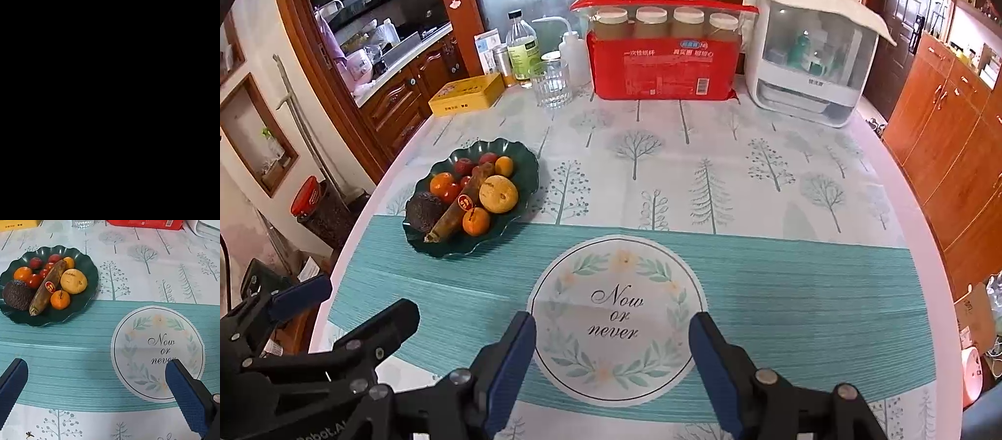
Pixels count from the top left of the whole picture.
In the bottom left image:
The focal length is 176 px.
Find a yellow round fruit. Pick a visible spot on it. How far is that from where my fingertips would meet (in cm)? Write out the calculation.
Where the fingertips would meet: at (94, 358), depth ≈ 13.1 cm
Yellow round fruit: at (73, 281), depth ≈ 34.6 cm
Ahead = object depth - fingertip depth = 34.6 - 13.1 = 21.5 cm
Right of the fingertips ≈ -4.2 cm
Down from the fingertips ≈ -9.6 cm
Straight-line distance = √(ahead² + right² + down²) = √(21.5² + (-4.2)² + (-9.6)²) = 23.9 cm
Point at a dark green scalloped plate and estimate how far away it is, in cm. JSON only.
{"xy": [87, 267], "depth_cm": 41.0}
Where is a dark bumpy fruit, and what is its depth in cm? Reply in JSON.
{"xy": [17, 294], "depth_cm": 32.2}
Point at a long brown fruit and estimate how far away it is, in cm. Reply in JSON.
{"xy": [48, 288], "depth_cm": 35.0}
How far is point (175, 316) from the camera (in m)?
0.363
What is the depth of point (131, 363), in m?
0.308
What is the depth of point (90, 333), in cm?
34.0
